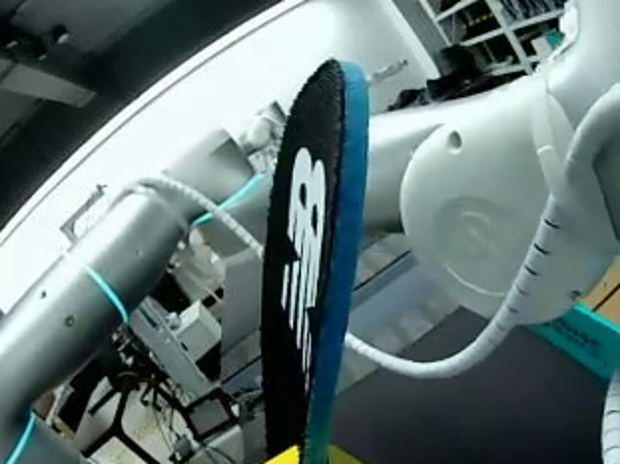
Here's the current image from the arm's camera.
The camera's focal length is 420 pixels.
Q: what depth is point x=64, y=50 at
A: 3536 millimeters
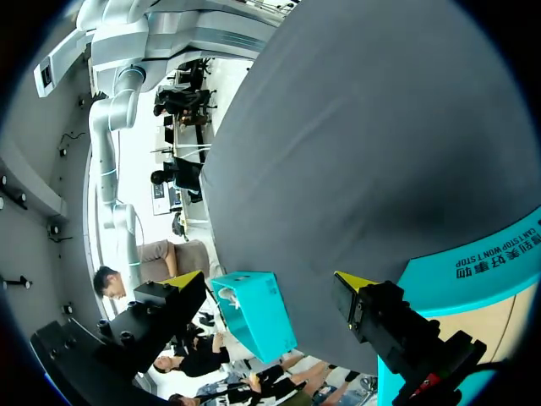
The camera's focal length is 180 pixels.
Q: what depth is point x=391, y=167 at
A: 218 millimeters
